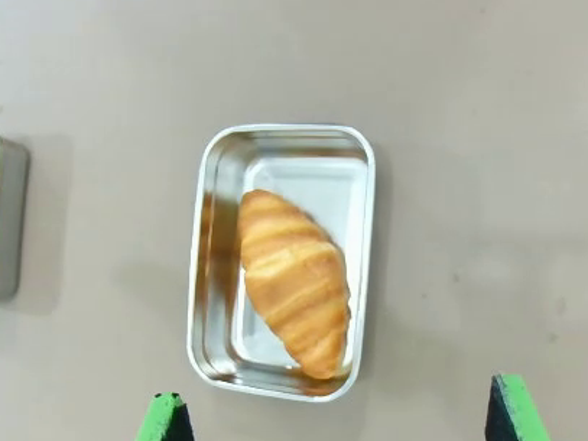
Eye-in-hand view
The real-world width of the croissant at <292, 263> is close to 68 millimetres.
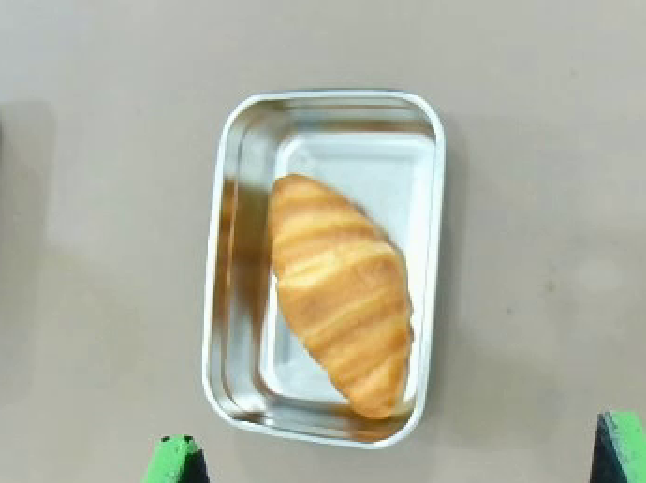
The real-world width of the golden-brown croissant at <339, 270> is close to 68 millimetres.
